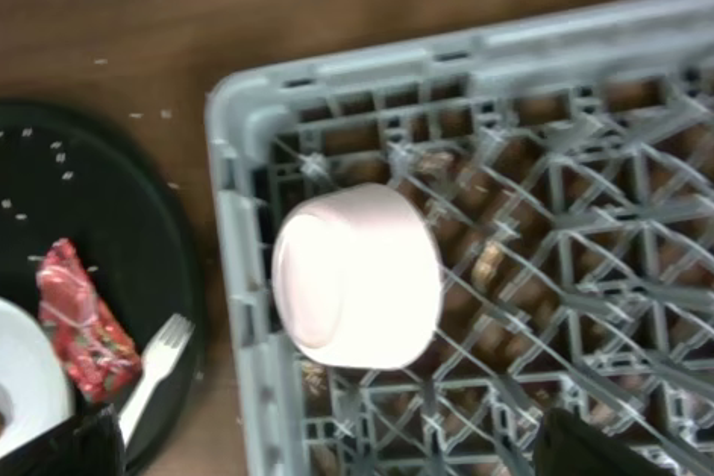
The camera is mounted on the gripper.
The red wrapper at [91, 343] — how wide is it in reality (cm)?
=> 5.2 centimeters.
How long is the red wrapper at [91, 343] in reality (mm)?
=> 125 millimeters.
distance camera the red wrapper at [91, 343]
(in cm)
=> 40.7 centimeters.
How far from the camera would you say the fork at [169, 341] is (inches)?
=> 15.8 inches.
